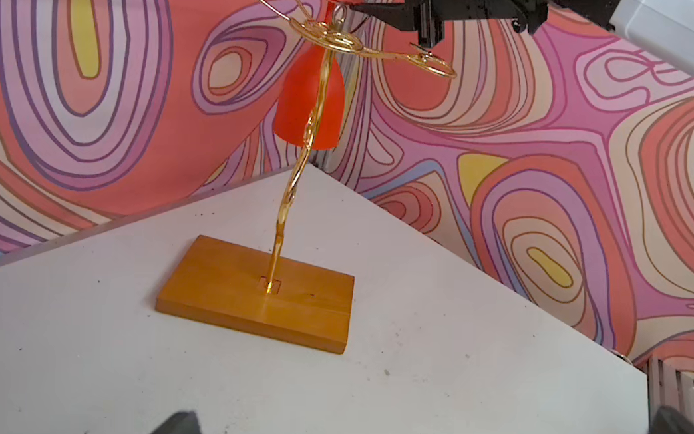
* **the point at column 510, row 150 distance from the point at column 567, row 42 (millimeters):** 189
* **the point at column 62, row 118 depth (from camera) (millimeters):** 557
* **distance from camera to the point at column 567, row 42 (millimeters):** 645
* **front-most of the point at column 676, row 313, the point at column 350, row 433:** point at column 350, row 433
